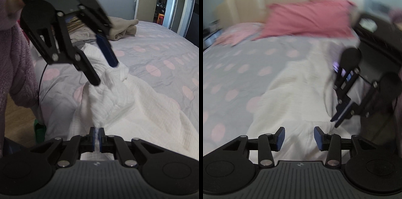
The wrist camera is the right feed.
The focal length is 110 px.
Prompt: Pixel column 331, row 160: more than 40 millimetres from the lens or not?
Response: yes

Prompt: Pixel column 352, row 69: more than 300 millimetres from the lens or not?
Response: no

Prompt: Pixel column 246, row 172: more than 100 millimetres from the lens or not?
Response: no

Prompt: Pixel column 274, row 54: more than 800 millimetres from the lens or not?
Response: no

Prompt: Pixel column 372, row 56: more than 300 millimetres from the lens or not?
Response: no

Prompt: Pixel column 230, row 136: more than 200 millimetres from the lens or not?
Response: yes

